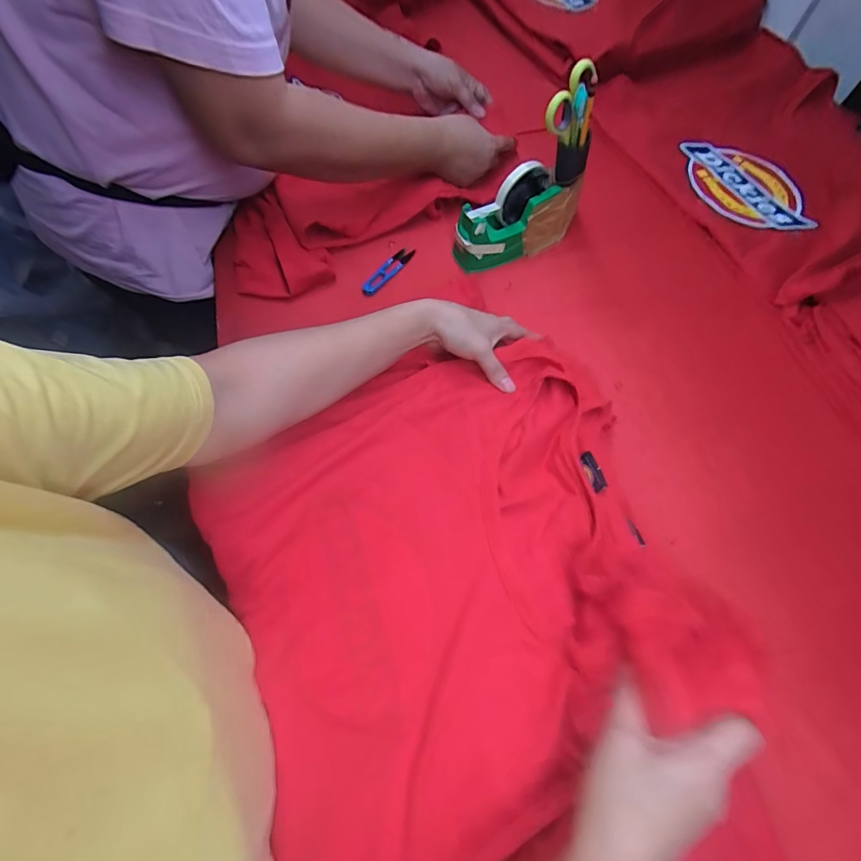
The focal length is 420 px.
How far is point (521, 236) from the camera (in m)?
0.53
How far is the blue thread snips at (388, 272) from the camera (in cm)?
58.4
